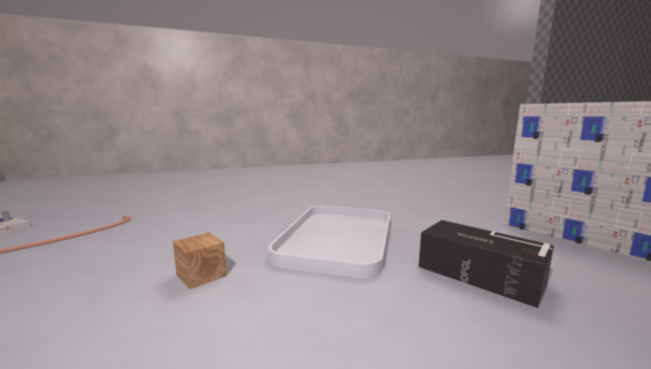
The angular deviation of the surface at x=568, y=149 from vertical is 0°.
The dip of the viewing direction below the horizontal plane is 12°.
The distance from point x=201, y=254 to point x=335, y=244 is 164 millimetres.
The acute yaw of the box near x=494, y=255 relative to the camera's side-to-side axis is 42°.
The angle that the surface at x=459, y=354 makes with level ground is 0°.
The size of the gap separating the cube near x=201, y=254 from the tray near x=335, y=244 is 50 millimetres.
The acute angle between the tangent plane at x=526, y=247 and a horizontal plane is 0°.
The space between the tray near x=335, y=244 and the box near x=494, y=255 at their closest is 38 millimetres.
